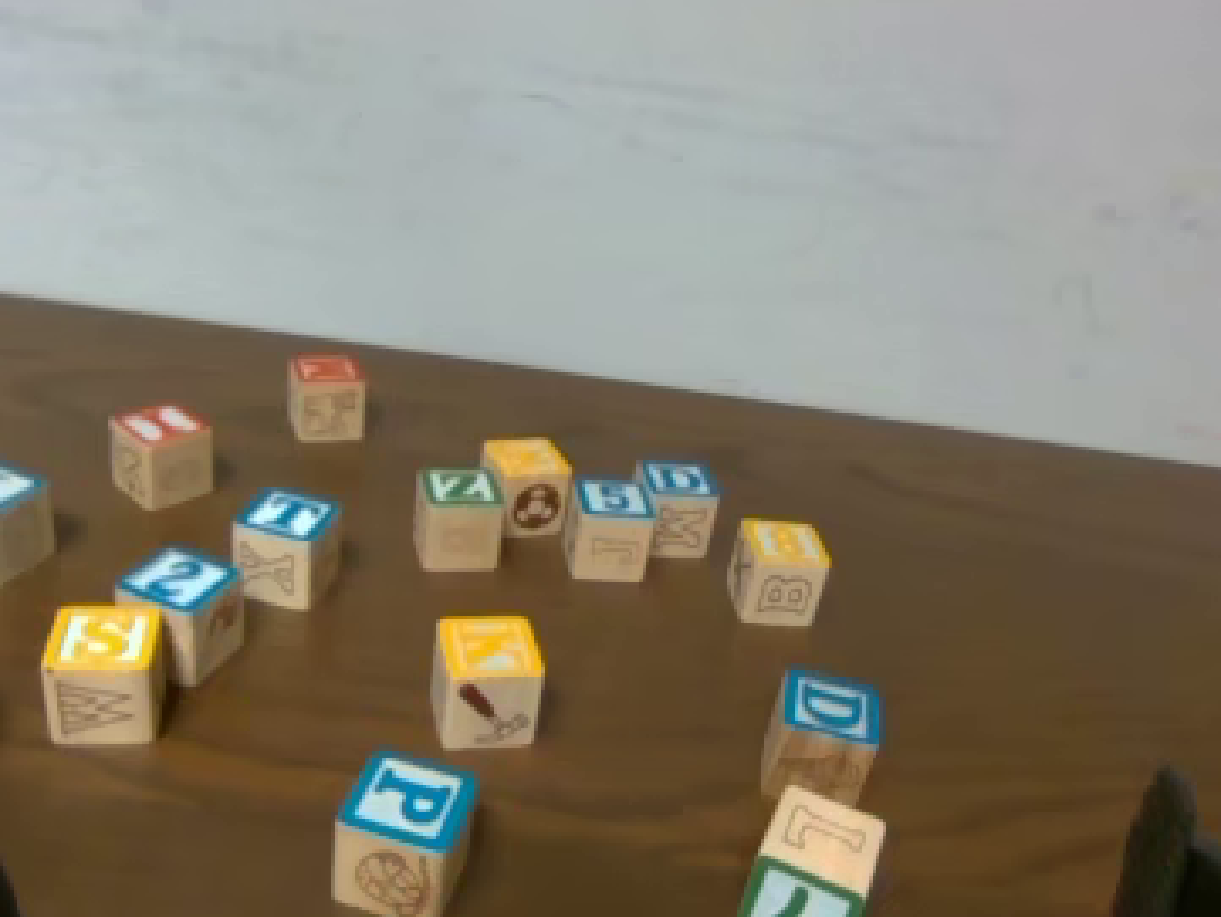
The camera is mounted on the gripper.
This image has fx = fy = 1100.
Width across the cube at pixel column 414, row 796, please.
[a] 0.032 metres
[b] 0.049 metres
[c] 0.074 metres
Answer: a
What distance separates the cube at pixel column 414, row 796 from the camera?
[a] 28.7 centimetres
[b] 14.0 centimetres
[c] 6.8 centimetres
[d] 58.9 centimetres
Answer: a
